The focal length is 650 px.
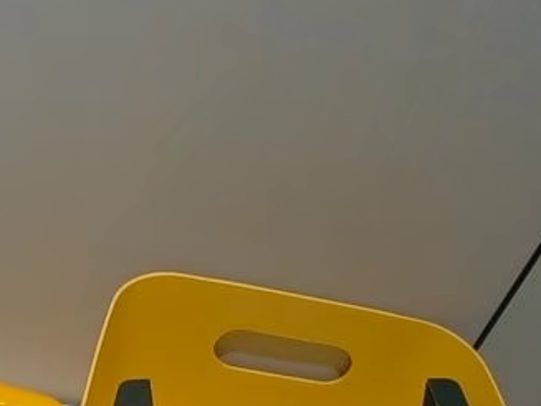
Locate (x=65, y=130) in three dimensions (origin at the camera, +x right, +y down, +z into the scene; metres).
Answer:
(-0.092, -0.032, 0.294)

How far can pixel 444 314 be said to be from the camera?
36.2 cm

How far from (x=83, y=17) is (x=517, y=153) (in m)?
0.200

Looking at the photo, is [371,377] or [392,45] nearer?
[392,45]

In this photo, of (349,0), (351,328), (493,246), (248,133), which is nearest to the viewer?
(349,0)

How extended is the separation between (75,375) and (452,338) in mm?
222

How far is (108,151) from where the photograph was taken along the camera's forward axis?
30.1 cm

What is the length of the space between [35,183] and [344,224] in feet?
0.497

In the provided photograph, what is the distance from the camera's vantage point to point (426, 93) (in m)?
0.290

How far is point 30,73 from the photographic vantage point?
0.279 m

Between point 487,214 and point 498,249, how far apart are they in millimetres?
24

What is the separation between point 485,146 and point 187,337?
18.2cm

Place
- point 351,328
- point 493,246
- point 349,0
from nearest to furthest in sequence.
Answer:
point 349,0, point 493,246, point 351,328

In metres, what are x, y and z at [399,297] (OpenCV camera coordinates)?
(0.070, 0.052, 0.355)

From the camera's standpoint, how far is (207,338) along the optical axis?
0.356 metres

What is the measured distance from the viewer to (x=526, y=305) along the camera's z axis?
1.179ft

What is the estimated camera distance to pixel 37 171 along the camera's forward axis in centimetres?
30.5

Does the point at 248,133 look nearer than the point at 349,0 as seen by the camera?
No

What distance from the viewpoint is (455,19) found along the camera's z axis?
0.273 m

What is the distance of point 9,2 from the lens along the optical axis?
263 millimetres

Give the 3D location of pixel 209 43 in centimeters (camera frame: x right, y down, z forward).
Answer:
(-2.5, -6.5, 27.6)

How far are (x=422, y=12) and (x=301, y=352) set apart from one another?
19.9 cm
